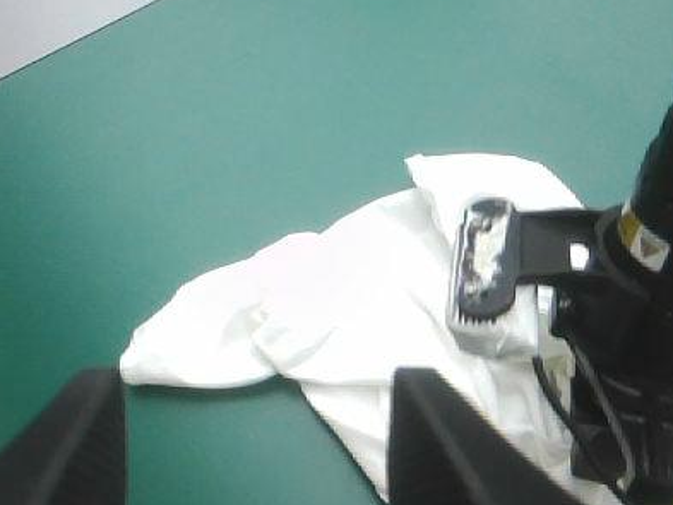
### What's the depth to the T-shirt located at (314, 307) in meters?
approximately 0.544 meters

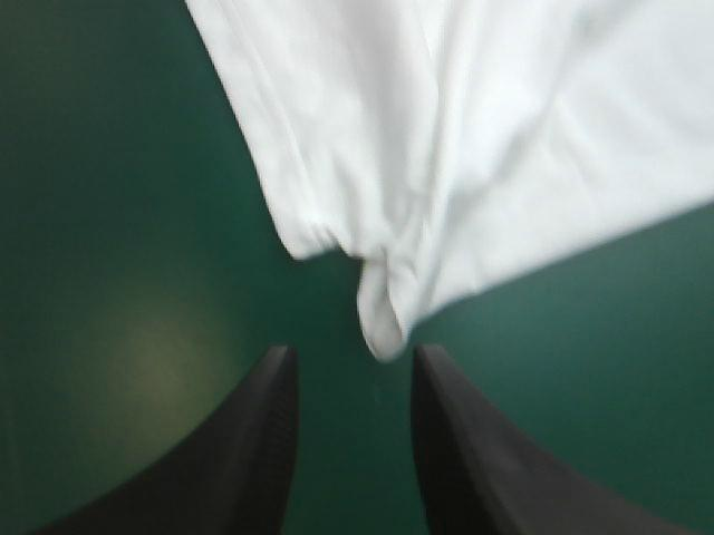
### What's the depth to point (171, 132) in meters?
approximately 0.260 meters

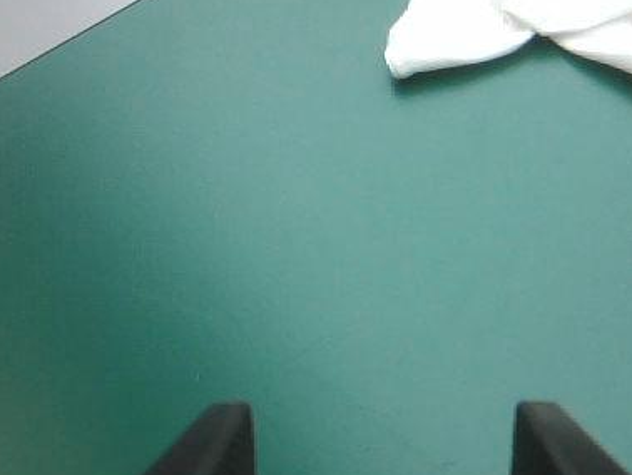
### What's the depth to point (77, 236) in meters?
approximately 0.557 meters

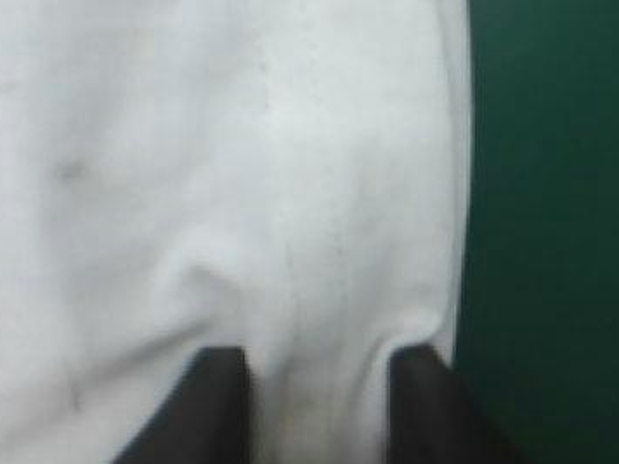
### What's the depth to point (330, 433) in meters?
approximately 0.114 meters

